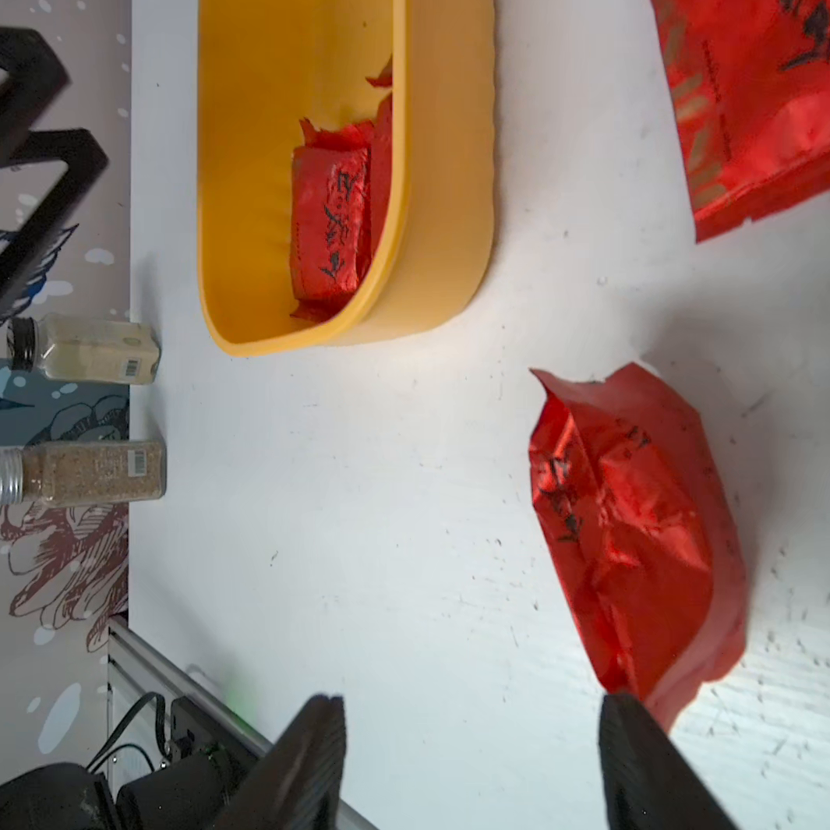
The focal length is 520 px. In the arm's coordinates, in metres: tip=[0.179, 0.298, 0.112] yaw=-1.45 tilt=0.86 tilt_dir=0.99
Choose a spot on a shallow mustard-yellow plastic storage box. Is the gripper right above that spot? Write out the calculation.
Shallow mustard-yellow plastic storage box: pixel (305, 25)
Going straight down, the gripper lands at: (609, 640)
Error right in the image ≈ -0.194 m
Error up in the image ≈ 0.268 m
Image right, in the arm's axes = (cos(yaw), sin(yaw)) = (cos(-1.45), sin(-1.45)) = (0.121, -0.993)
Image up, in the arm's axes = (-sin(yaw), cos(yaw)) = (0.993, 0.121)
Move = error right × image right + error up × image up = -0.194 × (0.121, -0.993) + 0.268 × (0.993, 0.121) = (0.243, 0.225) m
Goal = tip + move = (0.179, 0.298) + (0.243, 0.225) = (0.422, 0.523) m
Distance to move = √(0.243² + 0.225²) = 0.331 m
Lined up (within 0.02 m)? 0.331 ≥ 0.02, so no
